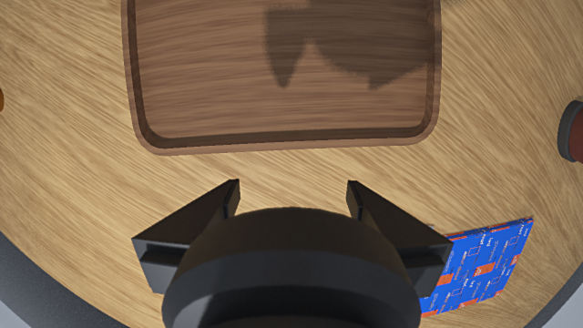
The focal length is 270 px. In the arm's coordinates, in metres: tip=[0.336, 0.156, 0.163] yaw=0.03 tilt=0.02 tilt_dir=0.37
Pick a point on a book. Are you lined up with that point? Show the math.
Book: pixel (477, 265)
Spot straight below the gripper: (291, 142)
Error right in the picture ≈ 0.268 m
Error up in the picture ≈ -0.177 m
Picture right, in the arm's axes = (cos(yaw), sin(yaw)) = (cos(0.03), sin(0.03)) = (1.000, 0.030)
Picture up, in the arm's axes = (-sin(yaw), cos(yaw)) = (-0.030, 1.000)
Move = error right × picture right + error up × picture up = 0.268 × (1.000, 0.030) + (-0.177) × (-0.030, 1.000) = (0.273, -0.169) m
New position = tip + move = (0.336, 0.156) + (0.273, -0.169) = (0.609, -0.013) m
Length of the move = √(0.273² + (-0.169)²) = 0.321 m
Lined up (within 0.02 m)? 0.321 ≥ 0.02, so no
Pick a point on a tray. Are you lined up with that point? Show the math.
Tray: pixel (281, 74)
Spot straight below the gripper: (291, 142)
Error right in the picture ≈ -0.009 m
Error up in the picture ≈ 0.056 m
Picture right, in the arm's axes = (cos(yaw), sin(yaw)) = (cos(0.03), sin(0.03)) = (1.000, 0.030)
Picture up, in the arm's axes = (-sin(yaw), cos(yaw)) = (-0.030, 1.000)
Move = error right × picture right + error up × picture up = -0.009 × (1.000, 0.030) + 0.056 × (-0.030, 1.000) = (-0.011, 0.056) m
New position = tip + move = (0.336, 0.156) + (-0.011, 0.056) = (0.325, 0.212) m
Length of the move = √((-0.011)² + 0.056²) = 0.057 m
Lined up (within 0.02 m)? 0.057 ≥ 0.02, so no
